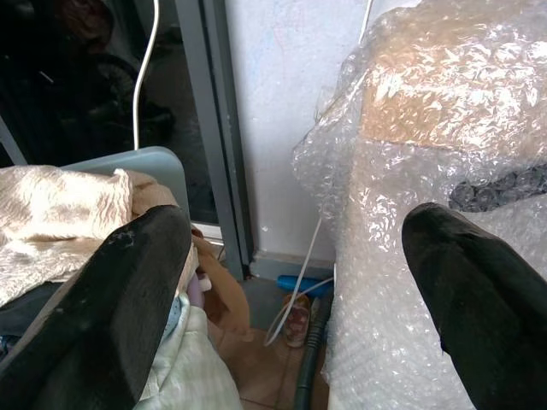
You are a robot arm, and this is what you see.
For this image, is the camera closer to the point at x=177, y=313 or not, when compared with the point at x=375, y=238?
nope
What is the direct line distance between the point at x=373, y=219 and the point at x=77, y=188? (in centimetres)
approx. 25.2 centimetres
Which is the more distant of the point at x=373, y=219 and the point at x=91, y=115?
the point at x=91, y=115
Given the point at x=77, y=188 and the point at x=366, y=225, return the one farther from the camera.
the point at x=77, y=188
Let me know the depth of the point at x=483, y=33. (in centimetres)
approx. 16.0 centimetres
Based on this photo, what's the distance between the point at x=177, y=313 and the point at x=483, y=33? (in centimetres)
approx. 26.4 centimetres
